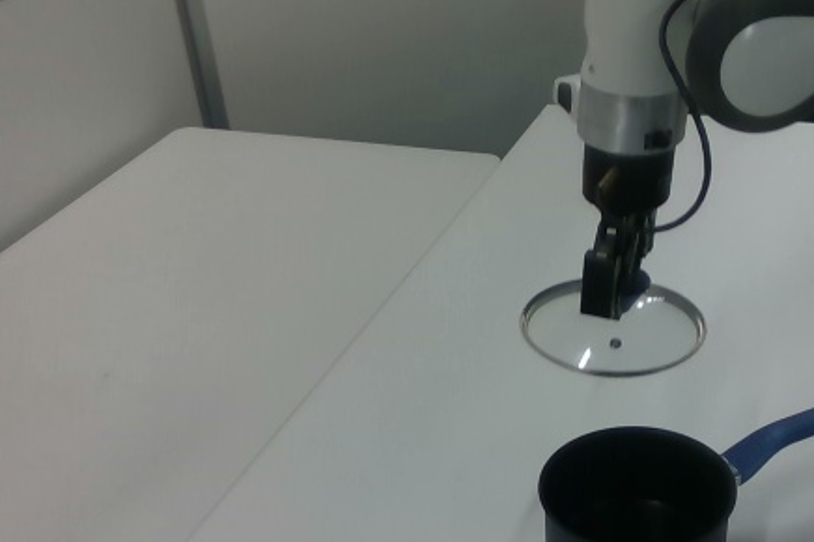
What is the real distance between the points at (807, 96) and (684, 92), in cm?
13.4
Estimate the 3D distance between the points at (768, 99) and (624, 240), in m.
0.209
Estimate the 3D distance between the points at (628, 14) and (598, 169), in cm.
13.1
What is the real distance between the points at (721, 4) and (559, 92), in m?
0.222
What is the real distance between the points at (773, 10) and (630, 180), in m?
0.199
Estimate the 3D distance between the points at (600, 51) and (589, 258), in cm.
16.3
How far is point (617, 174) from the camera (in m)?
0.916
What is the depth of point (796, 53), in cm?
74.5
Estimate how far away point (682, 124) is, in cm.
89.8
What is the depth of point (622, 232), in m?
0.939
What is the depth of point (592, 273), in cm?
94.1
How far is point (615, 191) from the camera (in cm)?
92.0
